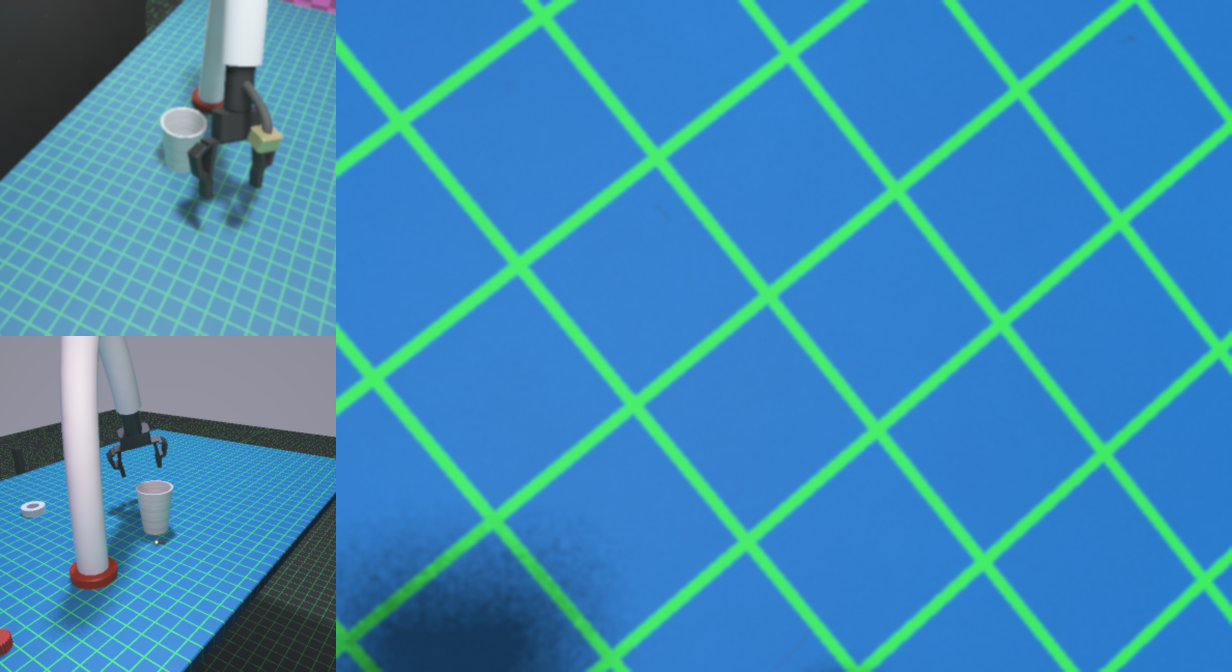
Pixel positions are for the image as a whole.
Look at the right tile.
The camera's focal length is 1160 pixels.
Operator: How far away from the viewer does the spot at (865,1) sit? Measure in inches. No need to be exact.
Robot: 9 inches
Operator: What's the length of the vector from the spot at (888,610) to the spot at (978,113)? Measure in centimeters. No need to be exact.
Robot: 10 centimeters
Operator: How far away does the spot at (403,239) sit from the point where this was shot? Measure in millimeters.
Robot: 203 millimeters
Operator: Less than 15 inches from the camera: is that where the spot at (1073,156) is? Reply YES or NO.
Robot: YES
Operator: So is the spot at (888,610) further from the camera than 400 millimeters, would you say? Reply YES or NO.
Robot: NO
